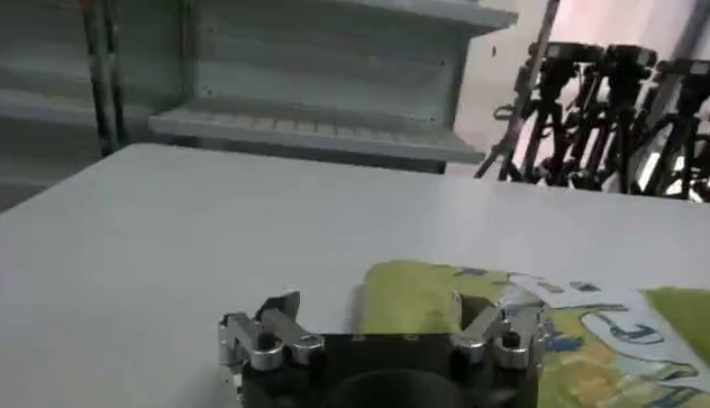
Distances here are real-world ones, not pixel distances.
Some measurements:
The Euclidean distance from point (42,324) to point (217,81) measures 3.8 ft.
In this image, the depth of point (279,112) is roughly 3.9 ft.
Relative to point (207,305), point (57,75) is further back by 3.1 ft.
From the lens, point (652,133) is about 4.4 ft away.
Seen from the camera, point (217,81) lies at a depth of 4.1 ft.
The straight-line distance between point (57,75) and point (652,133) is 6.8 ft.
